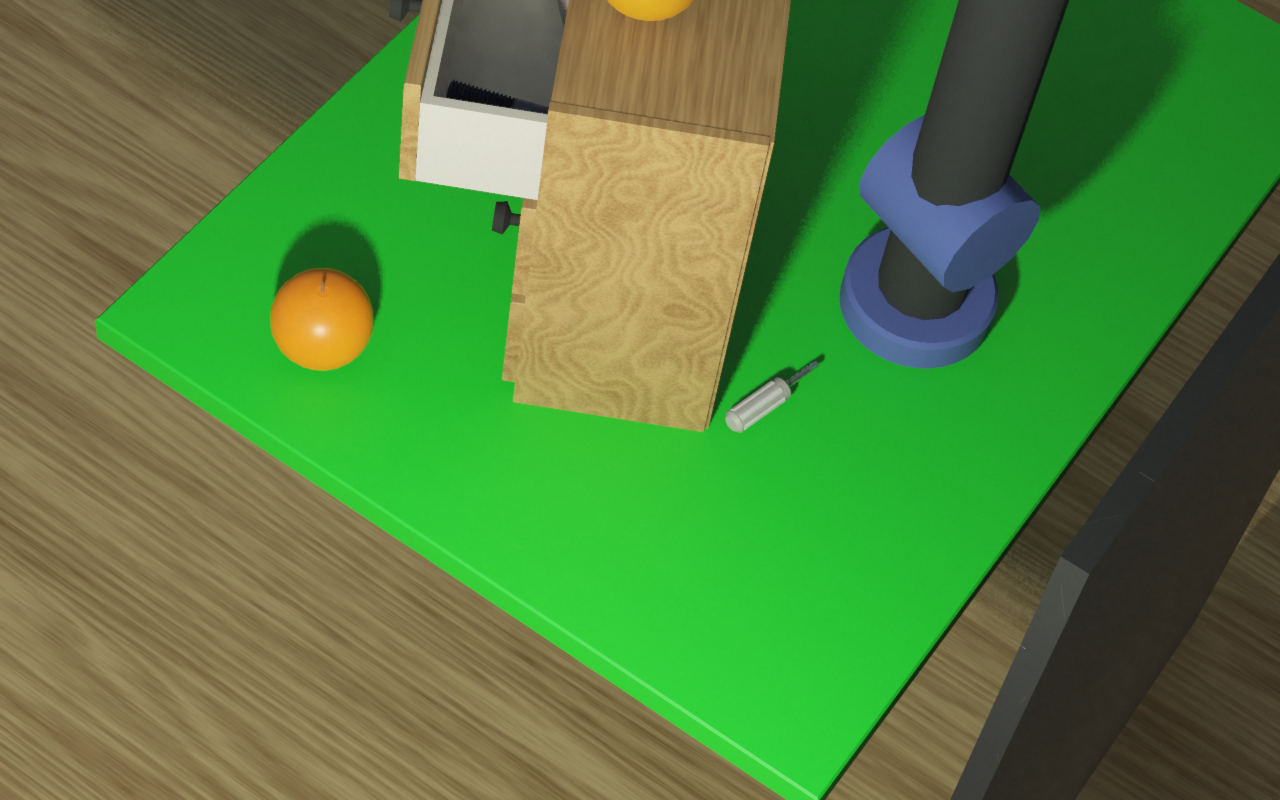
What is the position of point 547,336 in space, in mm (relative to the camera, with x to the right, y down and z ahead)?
(-72, -50, 2145)

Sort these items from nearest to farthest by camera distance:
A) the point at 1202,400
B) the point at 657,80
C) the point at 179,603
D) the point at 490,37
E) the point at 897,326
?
the point at 1202,400
the point at 657,80
the point at 490,37
the point at 897,326
the point at 179,603

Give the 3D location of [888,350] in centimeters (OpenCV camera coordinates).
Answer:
(20.5, -4.1, 227.3)

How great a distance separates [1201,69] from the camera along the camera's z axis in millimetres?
2510

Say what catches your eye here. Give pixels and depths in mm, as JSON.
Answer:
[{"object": "screwdriver", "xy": [764, 400], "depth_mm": 2227}]

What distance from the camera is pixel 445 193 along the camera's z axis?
233.7 cm

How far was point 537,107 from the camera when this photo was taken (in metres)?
2.044

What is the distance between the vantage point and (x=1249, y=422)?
2138 millimetres

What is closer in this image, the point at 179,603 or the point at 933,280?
the point at 933,280

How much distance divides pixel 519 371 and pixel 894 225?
321 millimetres

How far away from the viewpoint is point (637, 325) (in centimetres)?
212.0

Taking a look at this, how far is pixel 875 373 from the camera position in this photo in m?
2.279

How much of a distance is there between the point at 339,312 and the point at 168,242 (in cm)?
130.8

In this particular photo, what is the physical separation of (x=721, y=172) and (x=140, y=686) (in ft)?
4.478

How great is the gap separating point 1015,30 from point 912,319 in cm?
35.7

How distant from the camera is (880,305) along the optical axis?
2275 mm

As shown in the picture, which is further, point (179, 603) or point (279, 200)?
point (179, 603)

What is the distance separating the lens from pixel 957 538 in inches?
86.50
